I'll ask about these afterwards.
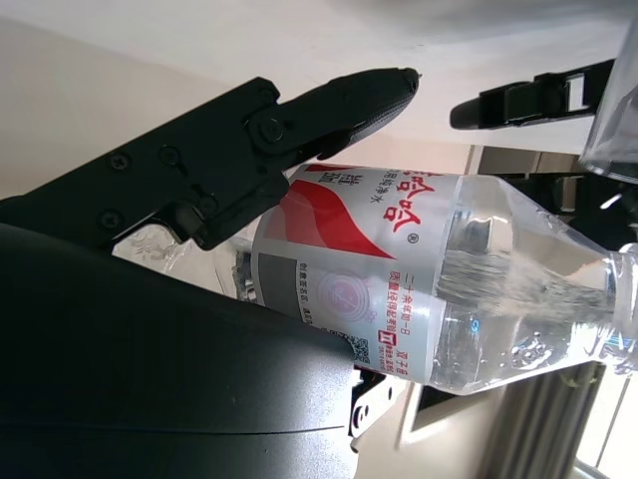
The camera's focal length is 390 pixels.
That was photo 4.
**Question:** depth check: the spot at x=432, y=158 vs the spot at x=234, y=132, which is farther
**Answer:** spot at x=432, y=158

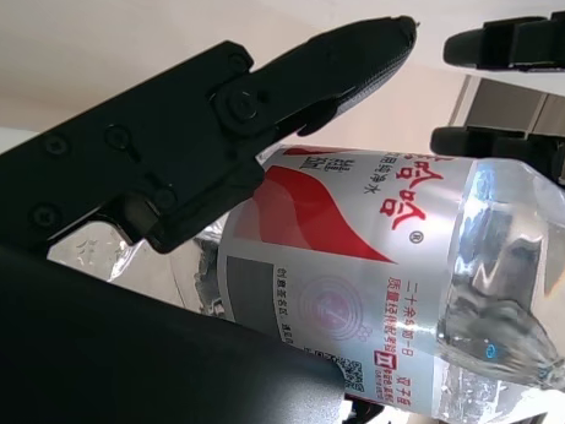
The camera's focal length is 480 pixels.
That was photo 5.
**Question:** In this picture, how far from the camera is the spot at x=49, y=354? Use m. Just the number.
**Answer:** 0.054

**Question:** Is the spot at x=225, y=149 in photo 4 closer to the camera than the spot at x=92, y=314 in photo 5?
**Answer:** no

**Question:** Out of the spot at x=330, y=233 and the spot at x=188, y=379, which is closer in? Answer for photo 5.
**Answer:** spot at x=188, y=379

